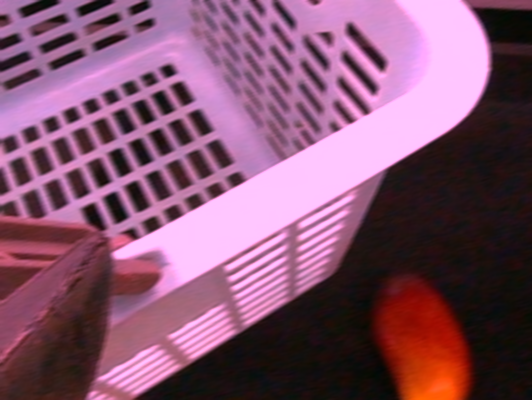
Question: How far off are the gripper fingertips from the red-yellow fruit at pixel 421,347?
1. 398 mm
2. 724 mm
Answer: 1

